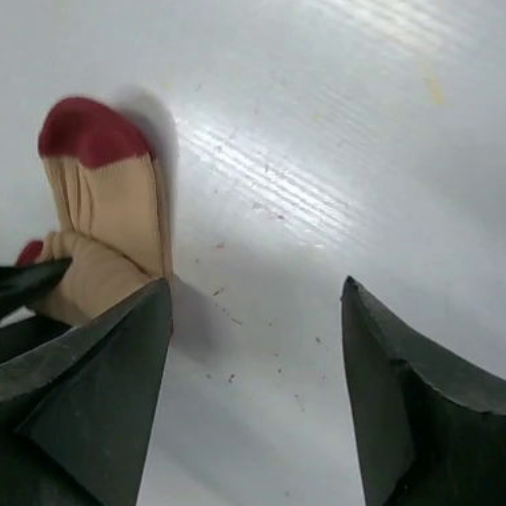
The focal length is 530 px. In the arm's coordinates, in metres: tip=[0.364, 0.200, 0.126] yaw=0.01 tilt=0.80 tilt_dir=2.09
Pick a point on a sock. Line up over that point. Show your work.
Sock: at (104, 172)
Going straight down, the gripper lands at: (371, 225)
Offset right in the picture ≈ -0.144 m
Offset up in the picture ≈ 0.021 m
Picture right, in the arm's axes = (cos(yaw), sin(yaw)) = (cos(0.01), sin(0.01)) = (1.000, 0.010)
Picture up, in the arm's axes = (-sin(yaw), cos(yaw)) = (-0.010, 1.000)
Move = offset right · picture right + offset up · picture up = -0.144 · (1.000, 0.010) + 0.021 · (-0.010, 1.000) = (-0.144, 0.020) m
Goal = tip + move = (0.364, 0.200) + (-0.144, 0.020) = (0.220, 0.220) m
Distance to move = √((-0.144)² + 0.020²) = 0.145 m
Lined up already (within 0.02 m)? 0.145 ≥ 0.02, so no
